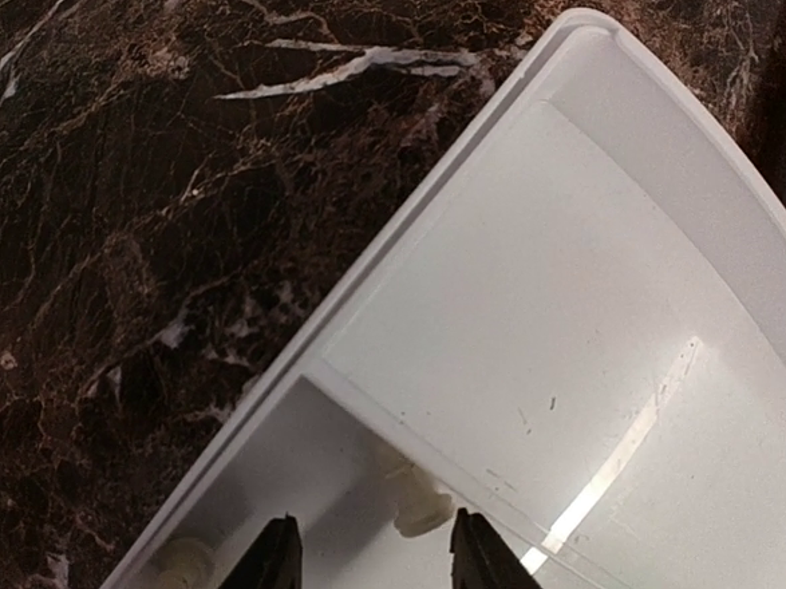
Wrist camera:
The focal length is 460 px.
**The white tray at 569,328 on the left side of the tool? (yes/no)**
No

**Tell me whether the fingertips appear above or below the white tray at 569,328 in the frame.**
Below

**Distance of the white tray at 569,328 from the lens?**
Approximately 0.117 m

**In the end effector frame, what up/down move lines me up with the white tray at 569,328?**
0.031 m up

